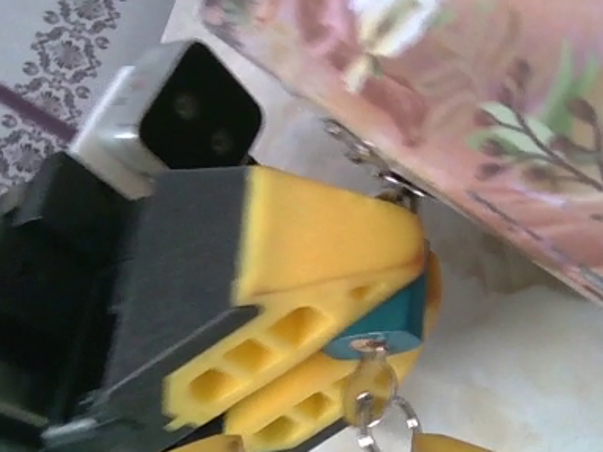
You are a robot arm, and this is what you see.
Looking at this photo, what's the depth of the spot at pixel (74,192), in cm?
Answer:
That's 15.7 centimeters.
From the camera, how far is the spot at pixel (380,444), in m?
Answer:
Somewhere near 0.213 meters.
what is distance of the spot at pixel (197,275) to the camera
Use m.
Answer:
I'd estimate 0.124 meters.
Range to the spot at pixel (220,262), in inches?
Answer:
Roughly 4.8 inches.
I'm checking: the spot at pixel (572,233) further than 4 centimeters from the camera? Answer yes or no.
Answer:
Yes.
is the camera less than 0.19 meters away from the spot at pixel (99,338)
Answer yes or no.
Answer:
Yes.
